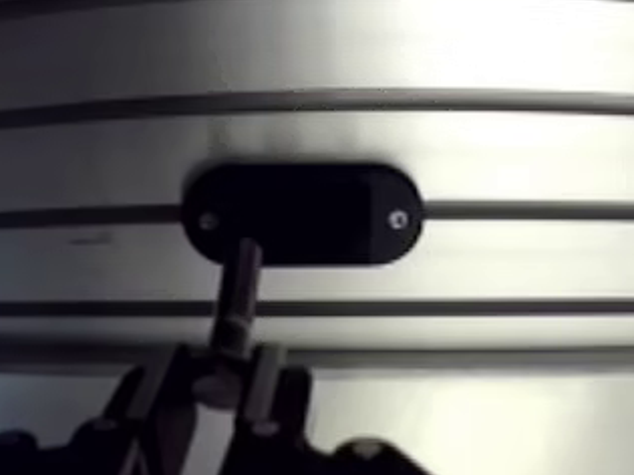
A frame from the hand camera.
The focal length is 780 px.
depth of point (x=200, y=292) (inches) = 14.2
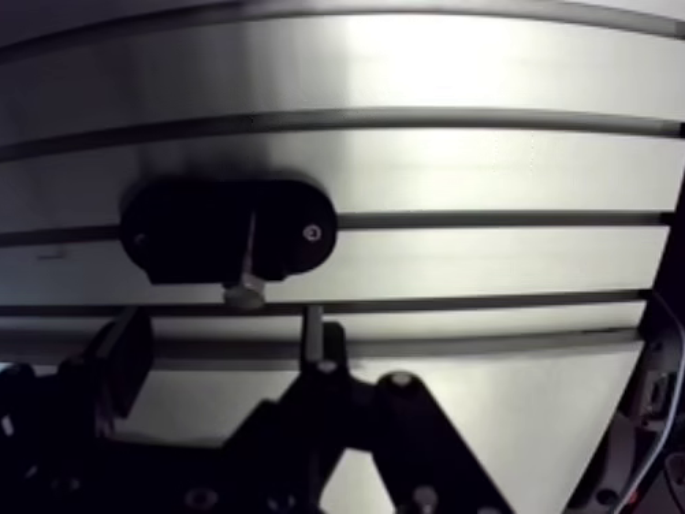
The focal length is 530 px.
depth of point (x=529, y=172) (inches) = 9.1
